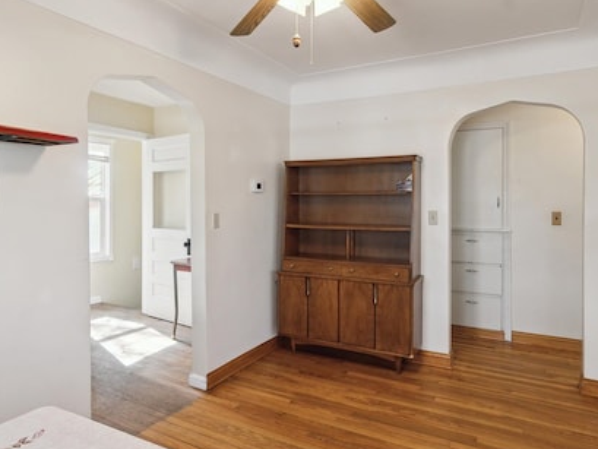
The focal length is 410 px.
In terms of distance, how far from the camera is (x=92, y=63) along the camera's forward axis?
213cm

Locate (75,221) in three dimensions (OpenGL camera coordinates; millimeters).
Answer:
(-1166, 18, -2070)

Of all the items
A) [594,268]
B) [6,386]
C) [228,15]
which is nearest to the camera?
[6,386]

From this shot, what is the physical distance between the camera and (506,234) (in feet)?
13.9

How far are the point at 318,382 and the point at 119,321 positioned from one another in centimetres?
260

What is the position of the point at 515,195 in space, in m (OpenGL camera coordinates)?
(2.13, 0.30, -4.21)

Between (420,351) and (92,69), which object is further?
(420,351)

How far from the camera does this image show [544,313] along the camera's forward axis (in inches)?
164

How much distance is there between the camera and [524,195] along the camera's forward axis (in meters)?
4.18

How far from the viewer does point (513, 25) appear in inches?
110

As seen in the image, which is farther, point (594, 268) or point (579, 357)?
point (579, 357)

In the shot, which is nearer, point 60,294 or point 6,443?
point 6,443

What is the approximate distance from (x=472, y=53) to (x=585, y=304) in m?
2.06

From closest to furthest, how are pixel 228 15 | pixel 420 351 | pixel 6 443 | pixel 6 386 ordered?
pixel 6 443 < pixel 6 386 < pixel 228 15 < pixel 420 351

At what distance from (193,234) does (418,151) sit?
2.05 meters

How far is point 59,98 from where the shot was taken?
1965 millimetres

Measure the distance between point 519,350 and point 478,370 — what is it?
2.52 feet

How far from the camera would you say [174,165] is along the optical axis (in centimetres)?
458

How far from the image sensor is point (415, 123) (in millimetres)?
3636

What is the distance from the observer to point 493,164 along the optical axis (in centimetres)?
424

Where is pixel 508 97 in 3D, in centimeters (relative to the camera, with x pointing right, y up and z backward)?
(164, 101, -332)

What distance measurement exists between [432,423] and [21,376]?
2.36 meters

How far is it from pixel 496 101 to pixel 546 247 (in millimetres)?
1639
